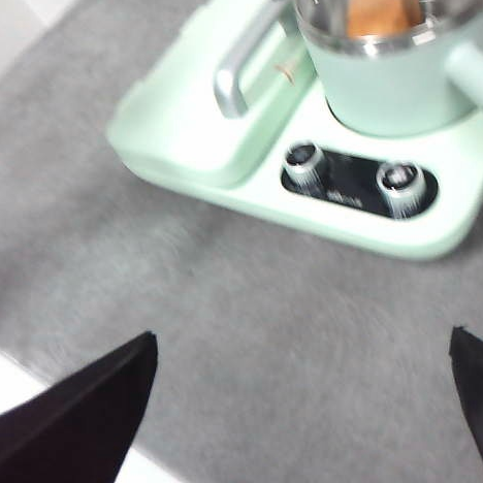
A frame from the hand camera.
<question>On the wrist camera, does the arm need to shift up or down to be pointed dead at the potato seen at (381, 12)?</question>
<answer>That's a move up.</answer>
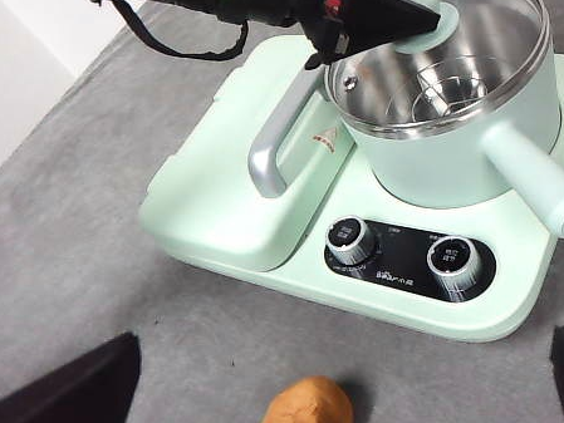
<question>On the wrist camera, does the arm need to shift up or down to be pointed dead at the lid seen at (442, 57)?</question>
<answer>That's a move up.</answer>
